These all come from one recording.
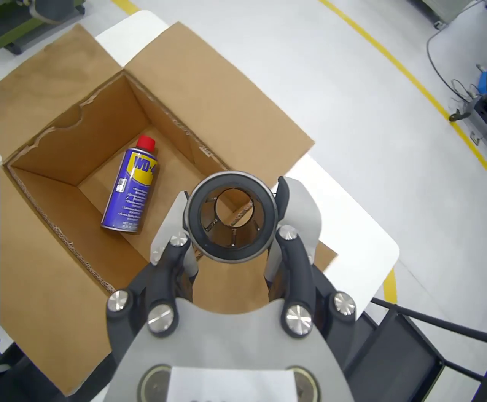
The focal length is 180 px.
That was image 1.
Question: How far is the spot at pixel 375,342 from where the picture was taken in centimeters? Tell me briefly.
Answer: 59.5 cm.

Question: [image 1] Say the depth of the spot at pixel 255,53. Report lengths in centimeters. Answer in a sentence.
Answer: It's about 130.9 cm away.

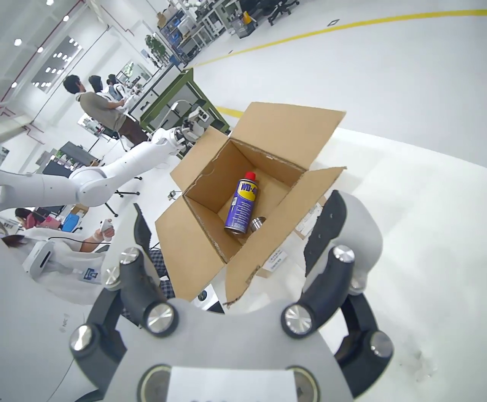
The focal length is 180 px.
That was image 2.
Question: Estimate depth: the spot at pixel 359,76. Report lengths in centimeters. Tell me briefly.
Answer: Looks like 140.8 cm.

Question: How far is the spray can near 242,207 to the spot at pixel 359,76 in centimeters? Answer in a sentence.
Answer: I'd say 168.8 cm.

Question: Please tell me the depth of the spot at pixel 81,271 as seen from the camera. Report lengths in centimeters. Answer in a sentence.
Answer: I'd say 81.8 cm.

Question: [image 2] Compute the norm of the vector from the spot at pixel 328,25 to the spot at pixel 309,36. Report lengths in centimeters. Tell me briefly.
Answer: 26.0 cm

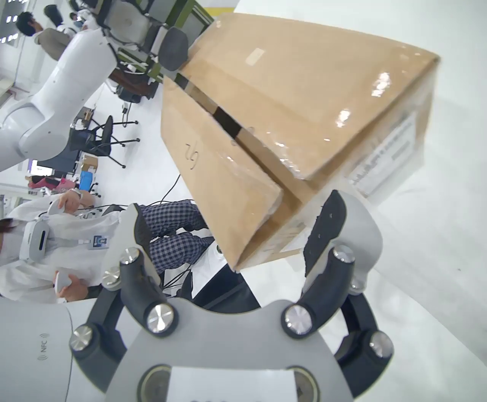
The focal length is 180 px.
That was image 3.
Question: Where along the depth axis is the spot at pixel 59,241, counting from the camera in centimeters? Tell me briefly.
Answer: Roughly 70.6 cm.

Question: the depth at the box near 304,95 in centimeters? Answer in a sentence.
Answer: It's roughly 15.5 cm from the lens.

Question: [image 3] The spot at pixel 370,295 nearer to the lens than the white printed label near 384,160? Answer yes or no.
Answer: No

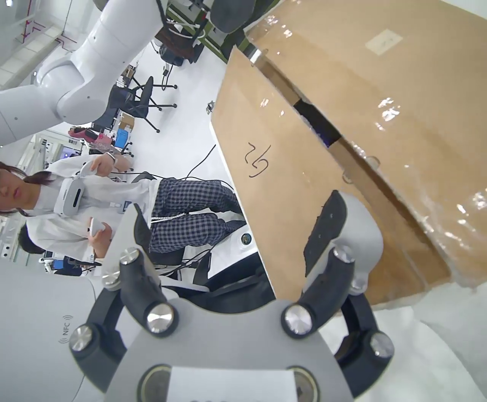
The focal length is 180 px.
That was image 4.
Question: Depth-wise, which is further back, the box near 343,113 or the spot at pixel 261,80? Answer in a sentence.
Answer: The spot at pixel 261,80 is further away.

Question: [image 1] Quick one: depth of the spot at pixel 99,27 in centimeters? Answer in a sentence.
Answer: It's roughly 115.2 cm from the lens.

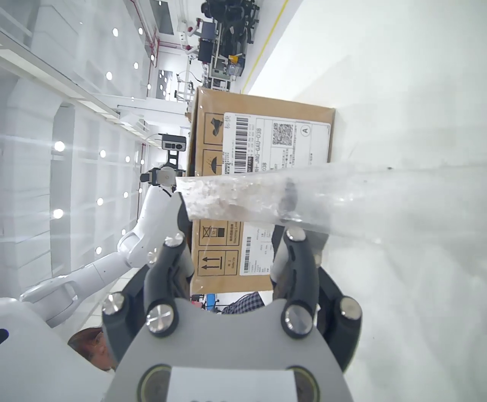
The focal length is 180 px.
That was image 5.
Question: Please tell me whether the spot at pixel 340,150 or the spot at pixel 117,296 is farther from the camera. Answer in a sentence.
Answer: I'd go with the spot at pixel 340,150.

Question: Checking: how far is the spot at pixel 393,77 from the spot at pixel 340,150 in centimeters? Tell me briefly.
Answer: Somewhere around 7.8 cm.

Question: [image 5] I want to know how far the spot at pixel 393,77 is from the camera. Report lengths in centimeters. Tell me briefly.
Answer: About 13.3 cm.

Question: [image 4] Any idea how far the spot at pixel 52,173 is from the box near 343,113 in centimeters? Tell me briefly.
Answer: About 98.4 cm, straight-line.

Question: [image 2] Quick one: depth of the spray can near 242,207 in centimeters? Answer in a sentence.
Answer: The spray can near 242,207 sits about 52.8 cm away.

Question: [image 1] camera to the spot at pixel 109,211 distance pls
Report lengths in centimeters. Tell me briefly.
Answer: About 32.9 cm from the camera.

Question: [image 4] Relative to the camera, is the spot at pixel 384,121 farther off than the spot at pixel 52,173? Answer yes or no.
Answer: No

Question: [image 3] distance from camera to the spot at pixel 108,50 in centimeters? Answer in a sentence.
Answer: The spot at pixel 108,50 sits about 33.1 cm away.

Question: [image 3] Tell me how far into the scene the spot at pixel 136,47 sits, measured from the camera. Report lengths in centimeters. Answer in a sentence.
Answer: I'd estimate 27.2 cm.

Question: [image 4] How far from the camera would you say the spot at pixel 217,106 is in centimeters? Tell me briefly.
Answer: Somewhere near 30.5 cm.

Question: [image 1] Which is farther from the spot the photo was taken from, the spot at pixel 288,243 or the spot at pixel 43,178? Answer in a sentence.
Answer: The spot at pixel 43,178, it's more distant.

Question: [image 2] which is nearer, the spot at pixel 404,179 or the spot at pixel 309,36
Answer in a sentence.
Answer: The spot at pixel 404,179 is closest.

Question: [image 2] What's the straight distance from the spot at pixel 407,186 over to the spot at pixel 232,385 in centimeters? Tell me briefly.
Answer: ~47.2 cm

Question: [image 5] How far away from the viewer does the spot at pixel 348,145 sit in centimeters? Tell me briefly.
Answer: About 18.3 cm.

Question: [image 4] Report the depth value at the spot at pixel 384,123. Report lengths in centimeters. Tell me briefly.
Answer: Close to 11.9 cm.

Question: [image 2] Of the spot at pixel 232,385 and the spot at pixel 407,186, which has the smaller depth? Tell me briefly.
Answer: The spot at pixel 232,385, I think.

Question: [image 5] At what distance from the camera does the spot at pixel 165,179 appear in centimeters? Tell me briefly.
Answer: Roughly 49.6 cm.

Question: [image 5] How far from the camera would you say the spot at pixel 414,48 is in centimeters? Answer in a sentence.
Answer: Its depth is about 11.4 cm.

